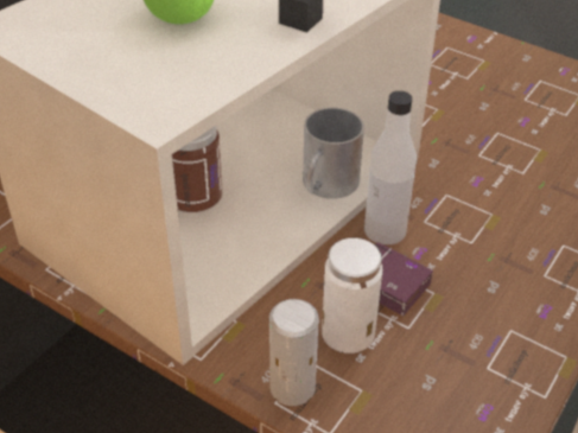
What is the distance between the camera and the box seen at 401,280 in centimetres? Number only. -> 110.6
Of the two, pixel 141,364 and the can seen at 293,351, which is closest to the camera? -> can seen at 293,351
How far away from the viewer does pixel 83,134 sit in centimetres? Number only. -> 89.5
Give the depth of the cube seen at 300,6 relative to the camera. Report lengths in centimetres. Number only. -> 95.0
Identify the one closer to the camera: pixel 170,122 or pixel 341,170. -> pixel 170,122
